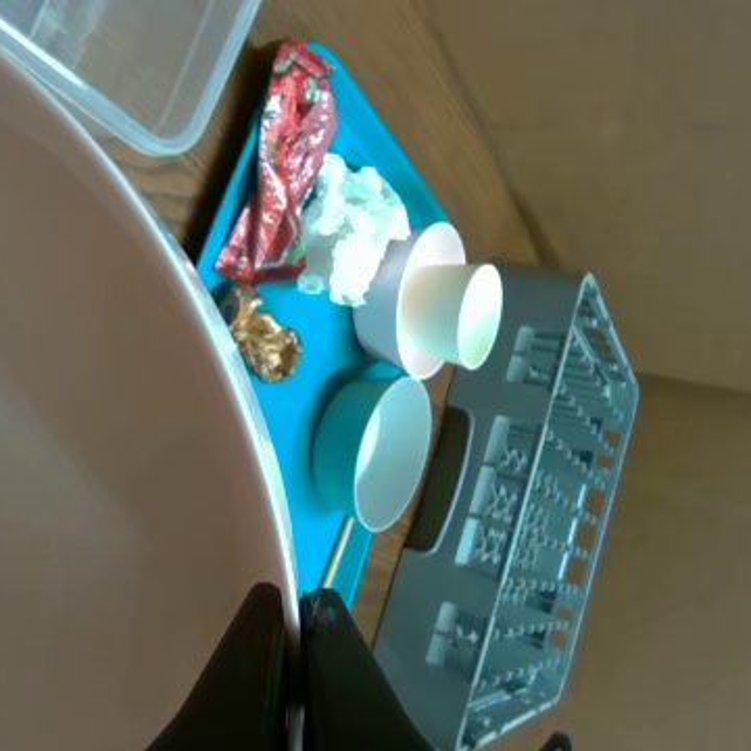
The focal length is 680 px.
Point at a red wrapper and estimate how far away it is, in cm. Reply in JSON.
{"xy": [299, 122], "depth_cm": 38.7}
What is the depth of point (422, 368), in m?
0.520
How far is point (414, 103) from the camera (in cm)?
53.4
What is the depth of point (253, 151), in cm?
37.5
